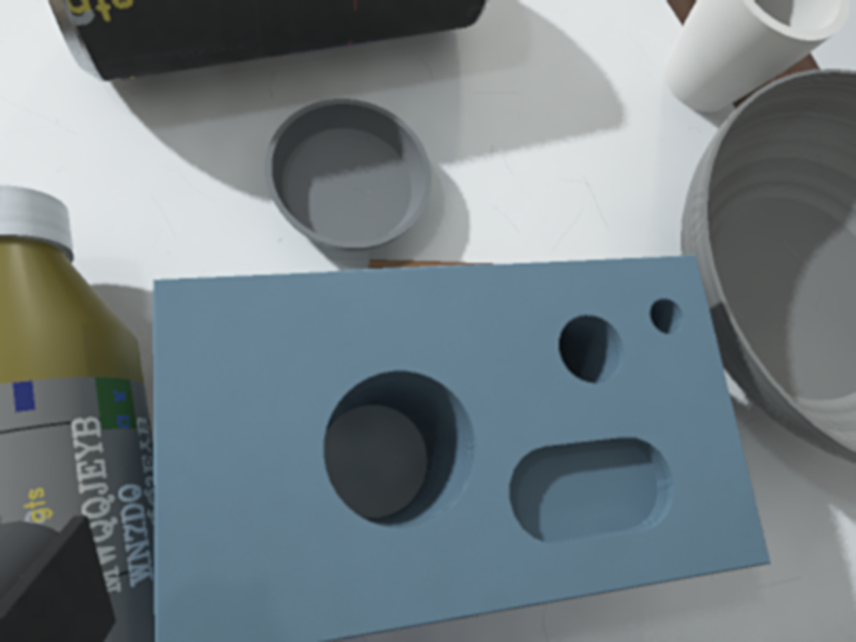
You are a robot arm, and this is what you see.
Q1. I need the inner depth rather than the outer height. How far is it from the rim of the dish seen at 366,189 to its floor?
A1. 1 centimeter

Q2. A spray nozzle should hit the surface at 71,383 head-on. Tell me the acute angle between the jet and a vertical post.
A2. 41 degrees

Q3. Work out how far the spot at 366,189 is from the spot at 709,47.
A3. 13 centimeters

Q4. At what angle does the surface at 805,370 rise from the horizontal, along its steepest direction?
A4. 0 degrees

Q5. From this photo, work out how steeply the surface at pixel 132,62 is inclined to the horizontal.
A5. 82 degrees

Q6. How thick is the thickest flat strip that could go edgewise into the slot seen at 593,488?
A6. 2 centimeters

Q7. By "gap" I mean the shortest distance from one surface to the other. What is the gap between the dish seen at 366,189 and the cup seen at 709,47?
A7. 11 centimeters

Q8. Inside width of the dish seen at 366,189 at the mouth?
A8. 5 centimeters

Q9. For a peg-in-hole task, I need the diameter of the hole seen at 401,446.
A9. 3 centimeters

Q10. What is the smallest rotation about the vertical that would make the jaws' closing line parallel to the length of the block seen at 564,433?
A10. 6 degrees

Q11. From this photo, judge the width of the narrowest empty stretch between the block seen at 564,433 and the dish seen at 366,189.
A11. 2 centimeters

